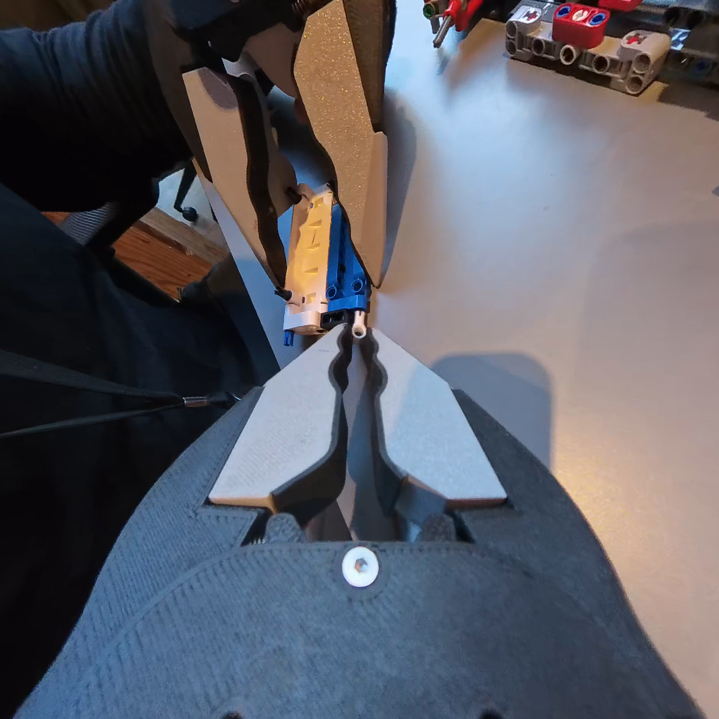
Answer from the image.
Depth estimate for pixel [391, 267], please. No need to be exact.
16 cm.
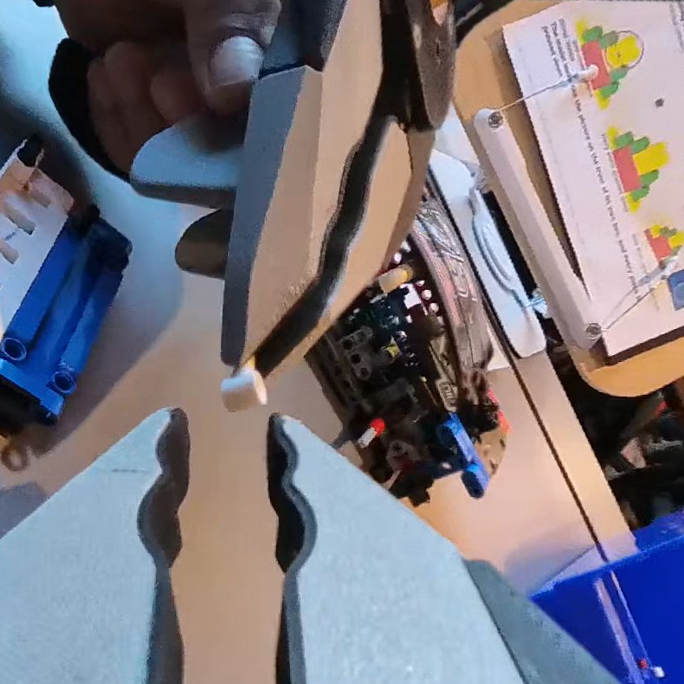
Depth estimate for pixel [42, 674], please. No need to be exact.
7 cm.
